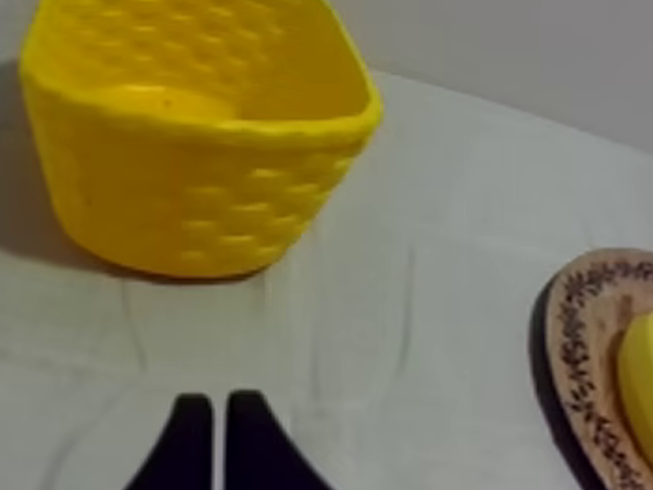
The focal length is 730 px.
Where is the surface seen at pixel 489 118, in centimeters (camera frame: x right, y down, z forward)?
(16.4, -12.5, 70.4)

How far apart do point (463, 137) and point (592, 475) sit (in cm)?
35.7

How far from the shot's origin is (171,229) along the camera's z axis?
14.36 inches

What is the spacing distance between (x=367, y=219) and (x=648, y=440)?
24.3cm

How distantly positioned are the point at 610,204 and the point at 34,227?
51.0 centimetres

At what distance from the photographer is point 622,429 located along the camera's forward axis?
1.333 ft

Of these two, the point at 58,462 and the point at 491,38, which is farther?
the point at 491,38

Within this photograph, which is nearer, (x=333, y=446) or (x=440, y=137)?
(x=333, y=446)

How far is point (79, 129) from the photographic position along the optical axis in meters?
0.33

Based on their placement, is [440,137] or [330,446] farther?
[440,137]

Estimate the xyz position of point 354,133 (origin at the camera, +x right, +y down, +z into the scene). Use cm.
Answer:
(1.4, -5.3, 34.7)

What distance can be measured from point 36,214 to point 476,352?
28.0 centimetres

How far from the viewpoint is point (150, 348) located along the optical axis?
14.16 inches

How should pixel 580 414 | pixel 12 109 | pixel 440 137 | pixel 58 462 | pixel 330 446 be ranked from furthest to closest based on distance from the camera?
pixel 440 137 → pixel 12 109 → pixel 580 414 → pixel 330 446 → pixel 58 462

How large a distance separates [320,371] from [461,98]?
0.42 meters

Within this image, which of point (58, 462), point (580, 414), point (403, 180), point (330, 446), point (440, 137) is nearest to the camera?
point (58, 462)

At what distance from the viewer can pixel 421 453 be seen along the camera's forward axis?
362 millimetres

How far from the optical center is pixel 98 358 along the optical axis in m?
0.34

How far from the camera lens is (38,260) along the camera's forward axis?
1.254 feet

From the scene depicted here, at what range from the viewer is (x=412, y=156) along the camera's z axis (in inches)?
23.57

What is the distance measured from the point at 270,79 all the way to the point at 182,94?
7.2 centimetres

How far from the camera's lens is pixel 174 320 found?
38.0cm

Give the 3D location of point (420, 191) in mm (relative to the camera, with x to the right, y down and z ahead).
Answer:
(73, -41, 559)
